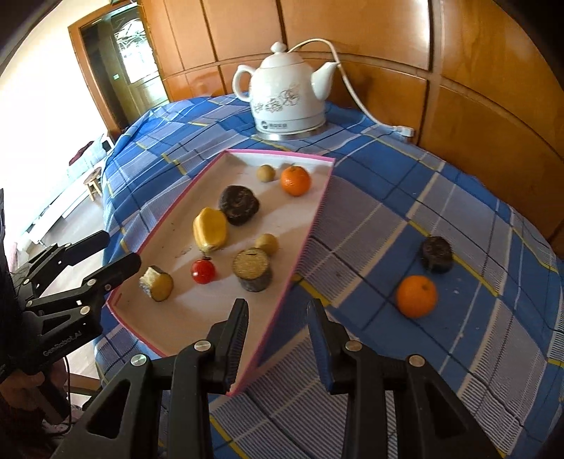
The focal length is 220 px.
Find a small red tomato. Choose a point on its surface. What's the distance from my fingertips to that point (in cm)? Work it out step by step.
Where the fingertips would meet: pixel (279, 306), depth: about 12.9 cm
Small red tomato: pixel (202, 270), depth: about 20.7 cm
Forward = object depth - fingertip depth = 20.7 - 12.9 = 7.8 cm
Right of the fingertips: about -7.6 cm
Down from the fingertips: about -1.3 cm
Straight-line distance = sqrt(forward^2 + right^2 + down^2) = sqrt(7.8^2 + (-7.6)^2 + (-1.3)^2) = 11.0 cm
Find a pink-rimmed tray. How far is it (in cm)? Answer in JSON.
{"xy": [167, 326], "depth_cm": 19.8}
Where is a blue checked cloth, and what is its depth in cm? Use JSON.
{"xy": [294, 423], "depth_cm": 13.5}
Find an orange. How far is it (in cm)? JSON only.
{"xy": [416, 295], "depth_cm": 15.9}
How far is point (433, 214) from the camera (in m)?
0.24
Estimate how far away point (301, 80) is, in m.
0.29
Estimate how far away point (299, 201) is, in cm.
27.2
